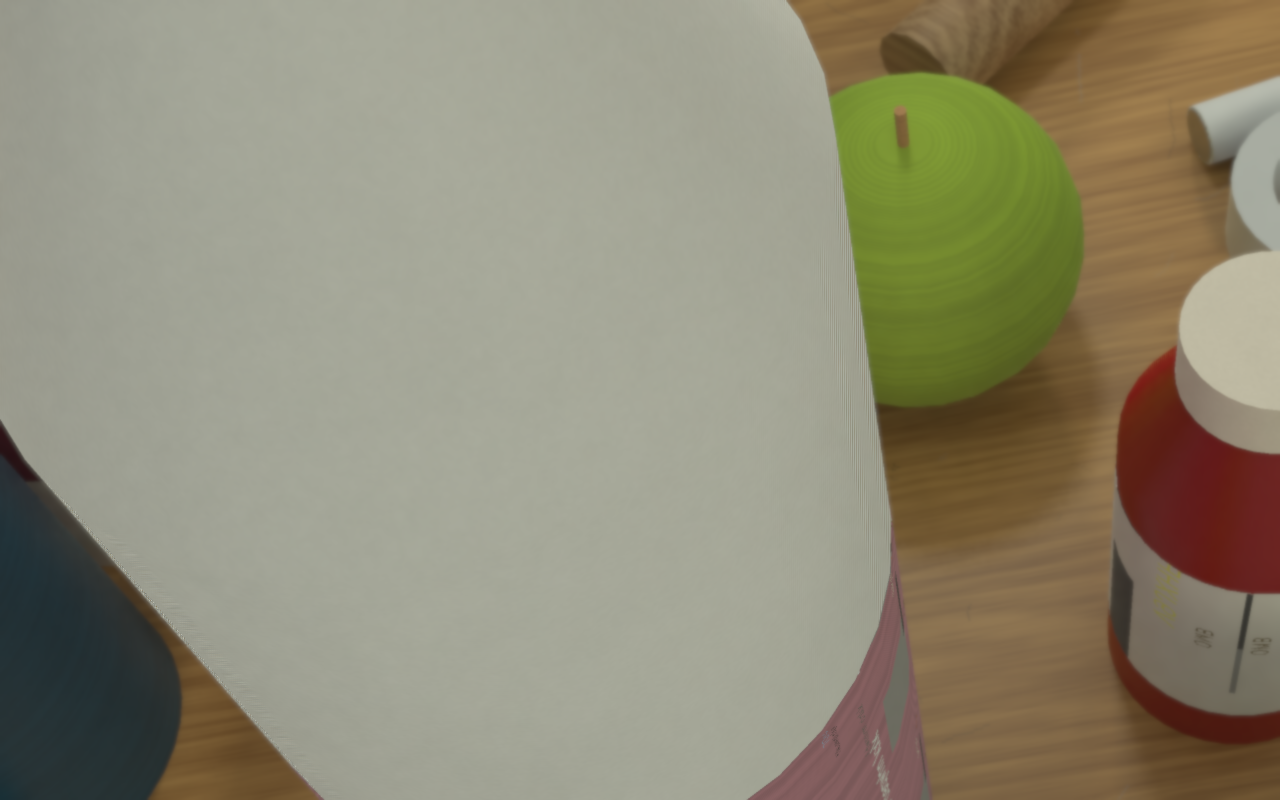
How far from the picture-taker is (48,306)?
17.0cm

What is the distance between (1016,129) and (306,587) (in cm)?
26.3

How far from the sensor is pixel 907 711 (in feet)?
0.92

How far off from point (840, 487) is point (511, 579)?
0.05 meters

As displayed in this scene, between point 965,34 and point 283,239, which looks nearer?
point 283,239

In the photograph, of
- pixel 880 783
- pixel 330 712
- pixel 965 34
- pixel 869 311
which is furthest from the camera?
pixel 965 34

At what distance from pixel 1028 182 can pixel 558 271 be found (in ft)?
0.83

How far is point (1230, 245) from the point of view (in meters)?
0.45

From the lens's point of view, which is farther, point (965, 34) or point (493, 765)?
point (965, 34)

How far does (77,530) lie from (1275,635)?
25.8 cm

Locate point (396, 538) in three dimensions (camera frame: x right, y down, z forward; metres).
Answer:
(-0.021, 0.012, 0.169)

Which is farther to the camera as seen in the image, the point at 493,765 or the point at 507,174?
the point at 493,765

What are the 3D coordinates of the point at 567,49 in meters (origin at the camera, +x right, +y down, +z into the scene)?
(-0.006, -0.028, 0.158)

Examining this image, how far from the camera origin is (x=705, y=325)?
0.17 metres

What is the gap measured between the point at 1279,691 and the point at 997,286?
0.311ft

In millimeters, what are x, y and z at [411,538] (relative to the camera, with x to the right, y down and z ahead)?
(-20, 12, 169)

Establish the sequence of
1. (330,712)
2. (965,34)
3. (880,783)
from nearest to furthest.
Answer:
(330,712) < (880,783) < (965,34)

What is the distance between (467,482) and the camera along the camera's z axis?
0.547ft

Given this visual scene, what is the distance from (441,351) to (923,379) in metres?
0.26

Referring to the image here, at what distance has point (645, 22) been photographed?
166 millimetres

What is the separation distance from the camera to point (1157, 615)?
14.03 inches

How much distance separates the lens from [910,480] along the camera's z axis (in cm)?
43.2

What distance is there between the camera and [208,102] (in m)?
0.15
